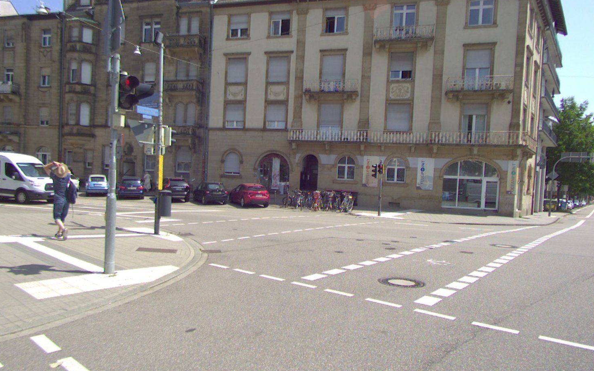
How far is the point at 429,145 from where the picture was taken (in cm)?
2958

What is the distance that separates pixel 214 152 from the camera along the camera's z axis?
3287cm

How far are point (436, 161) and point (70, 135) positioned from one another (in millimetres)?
30543

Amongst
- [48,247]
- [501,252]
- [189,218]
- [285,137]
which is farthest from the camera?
[285,137]

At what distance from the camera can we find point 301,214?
21.9 meters

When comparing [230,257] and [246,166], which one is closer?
[230,257]

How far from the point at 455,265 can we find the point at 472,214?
796 inches

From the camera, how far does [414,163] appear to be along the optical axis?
2981cm

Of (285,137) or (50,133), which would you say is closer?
(285,137)

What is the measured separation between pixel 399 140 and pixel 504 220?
8727 millimetres

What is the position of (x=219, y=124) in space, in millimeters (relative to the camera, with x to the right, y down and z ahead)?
(-6380, -4859, 32839)

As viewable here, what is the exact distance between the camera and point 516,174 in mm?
28504

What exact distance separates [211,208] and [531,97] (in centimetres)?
2475

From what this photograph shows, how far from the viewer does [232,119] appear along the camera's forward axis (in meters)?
32.8

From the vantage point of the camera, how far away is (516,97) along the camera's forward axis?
93.9 ft

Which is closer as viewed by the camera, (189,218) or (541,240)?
(541,240)

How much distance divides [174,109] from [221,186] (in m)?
10.8

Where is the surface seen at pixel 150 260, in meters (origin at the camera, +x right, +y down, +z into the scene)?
(-2.87, 1.41, 7.64)

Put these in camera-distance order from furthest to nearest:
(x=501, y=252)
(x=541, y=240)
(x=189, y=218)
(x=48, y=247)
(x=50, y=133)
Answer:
(x=50, y=133) > (x=189, y=218) > (x=541, y=240) > (x=501, y=252) > (x=48, y=247)

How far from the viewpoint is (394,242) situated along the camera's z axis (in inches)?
472

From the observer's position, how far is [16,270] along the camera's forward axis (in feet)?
19.7

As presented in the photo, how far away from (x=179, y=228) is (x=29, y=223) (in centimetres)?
452

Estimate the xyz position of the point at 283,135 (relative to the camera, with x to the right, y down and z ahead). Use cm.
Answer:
(-111, -377, 3172)
